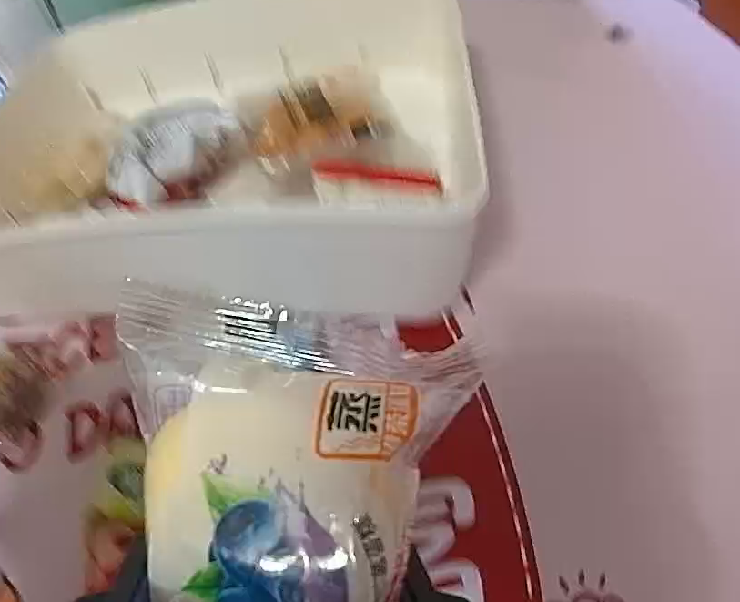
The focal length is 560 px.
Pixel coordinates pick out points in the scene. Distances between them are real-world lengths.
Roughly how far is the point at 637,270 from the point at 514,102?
16.5cm

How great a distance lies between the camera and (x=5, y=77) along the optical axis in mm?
519

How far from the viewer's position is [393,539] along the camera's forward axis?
0.09 meters

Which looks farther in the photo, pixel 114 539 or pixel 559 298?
pixel 559 298

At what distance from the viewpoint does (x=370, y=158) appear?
307 millimetres

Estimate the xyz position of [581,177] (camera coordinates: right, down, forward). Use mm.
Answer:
(138, -84, 340)

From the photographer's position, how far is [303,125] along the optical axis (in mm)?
319

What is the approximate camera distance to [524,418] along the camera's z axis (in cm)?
24.8

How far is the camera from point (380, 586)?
3.32 inches

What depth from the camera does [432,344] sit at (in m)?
0.27

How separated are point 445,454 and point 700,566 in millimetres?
134

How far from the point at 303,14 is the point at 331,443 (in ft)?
1.22

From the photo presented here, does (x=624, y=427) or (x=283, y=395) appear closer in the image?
(x=283, y=395)

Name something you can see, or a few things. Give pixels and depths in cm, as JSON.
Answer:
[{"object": "blueberry bun", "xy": [278, 550], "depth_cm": 8.3}, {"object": "bin", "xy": [233, 259], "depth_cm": 24.1}]

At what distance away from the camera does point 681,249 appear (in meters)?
0.30

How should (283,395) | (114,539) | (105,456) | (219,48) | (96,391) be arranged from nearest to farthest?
(283,395) < (114,539) < (105,456) < (96,391) < (219,48)

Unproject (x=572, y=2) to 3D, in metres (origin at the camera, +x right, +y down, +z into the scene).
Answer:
(0.224, -0.320, 0.502)

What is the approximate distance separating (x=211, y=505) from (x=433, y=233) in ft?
0.51
